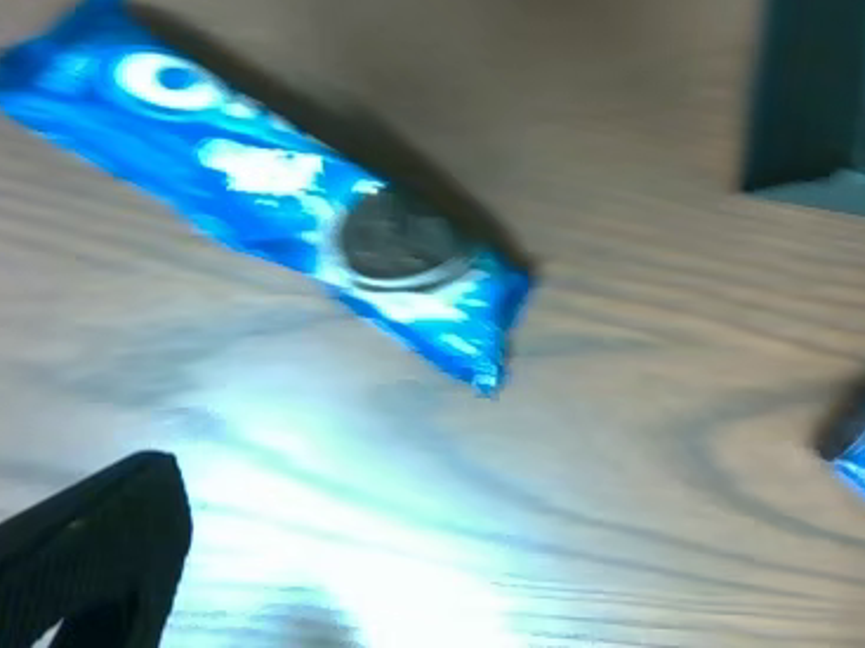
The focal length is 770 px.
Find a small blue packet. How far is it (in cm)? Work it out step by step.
Position in the image: (90, 83)
Edges: (39, 36), (514, 320)
Size in pixels = sqrt((514 - 39)^2 + (320 - 36)^2) = 553 px
True size: about 17.2 cm
Depth = focal length * true size / size in pixels = 770 * 17.2 / 553 = 23.9 cm
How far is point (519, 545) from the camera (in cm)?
29.0
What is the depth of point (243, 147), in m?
0.238
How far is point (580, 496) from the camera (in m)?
0.295
